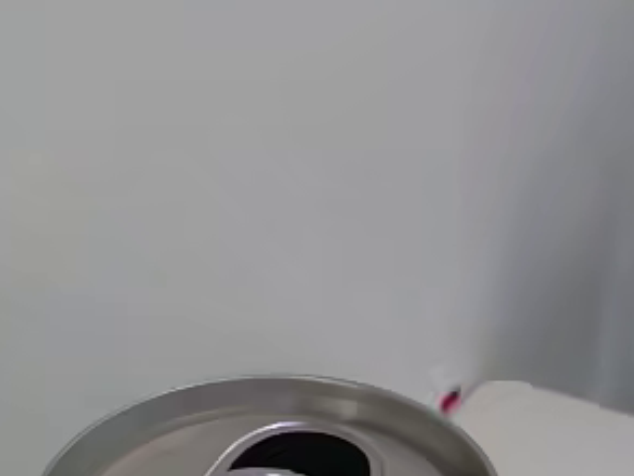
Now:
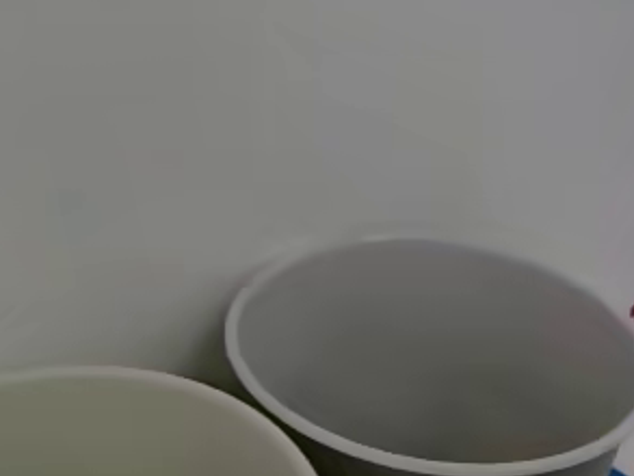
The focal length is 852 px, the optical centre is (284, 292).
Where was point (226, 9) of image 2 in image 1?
out of view
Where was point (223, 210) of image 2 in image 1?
out of view
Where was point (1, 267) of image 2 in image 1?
out of view
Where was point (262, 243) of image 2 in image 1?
out of view
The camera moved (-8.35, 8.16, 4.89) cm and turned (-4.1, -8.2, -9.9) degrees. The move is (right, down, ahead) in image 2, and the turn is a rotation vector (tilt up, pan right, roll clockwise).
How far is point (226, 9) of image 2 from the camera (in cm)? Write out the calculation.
Match in image 1: out of view, so can't triangulate
Depth ~ 38.7 cm
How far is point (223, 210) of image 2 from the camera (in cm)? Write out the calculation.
Match in image 1: out of view, so can't triangulate
Depth ~ 43.4 cm
